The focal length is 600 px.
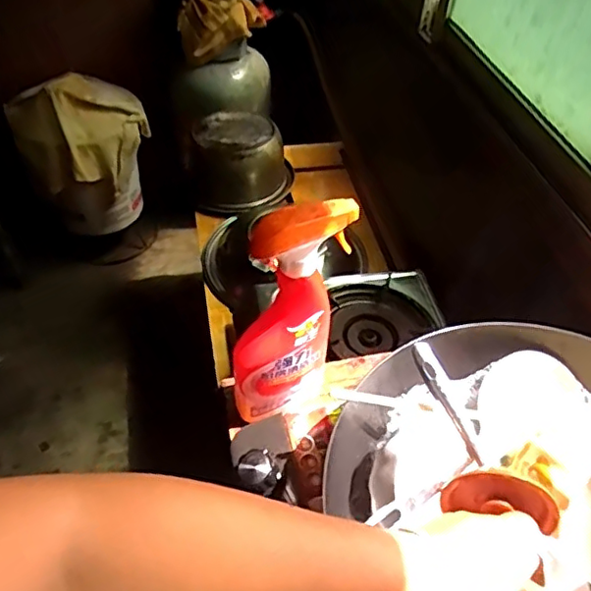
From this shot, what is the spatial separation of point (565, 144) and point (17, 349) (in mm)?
1500

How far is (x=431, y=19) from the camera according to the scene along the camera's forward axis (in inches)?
48.56

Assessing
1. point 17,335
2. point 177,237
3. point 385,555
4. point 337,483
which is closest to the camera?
point 385,555

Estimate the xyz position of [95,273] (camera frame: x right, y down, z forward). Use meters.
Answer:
(-0.605, -0.067, 1.818)

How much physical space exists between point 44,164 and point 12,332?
1.607 ft

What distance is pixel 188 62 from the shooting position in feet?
5.743

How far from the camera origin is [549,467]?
0.457 m

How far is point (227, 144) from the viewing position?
132.7cm

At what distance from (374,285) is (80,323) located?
100.6cm

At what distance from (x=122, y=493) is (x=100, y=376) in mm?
1431

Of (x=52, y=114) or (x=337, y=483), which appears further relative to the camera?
(x=52, y=114)

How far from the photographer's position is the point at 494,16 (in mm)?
1006

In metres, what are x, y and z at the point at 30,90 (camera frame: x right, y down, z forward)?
(-0.749, -0.580, 1.701)

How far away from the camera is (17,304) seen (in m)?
1.731

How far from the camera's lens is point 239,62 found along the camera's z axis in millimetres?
1800

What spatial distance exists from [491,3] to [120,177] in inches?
42.29

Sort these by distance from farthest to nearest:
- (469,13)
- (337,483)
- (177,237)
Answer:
(177,237) → (469,13) → (337,483)

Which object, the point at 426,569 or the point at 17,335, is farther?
the point at 17,335

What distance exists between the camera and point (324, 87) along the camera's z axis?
1.828 m

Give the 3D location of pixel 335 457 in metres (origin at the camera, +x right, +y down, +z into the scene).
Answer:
(0.032, 0.130, 0.482)

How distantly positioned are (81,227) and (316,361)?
1356 millimetres

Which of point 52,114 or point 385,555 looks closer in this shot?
point 385,555

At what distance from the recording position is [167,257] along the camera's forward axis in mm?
1909
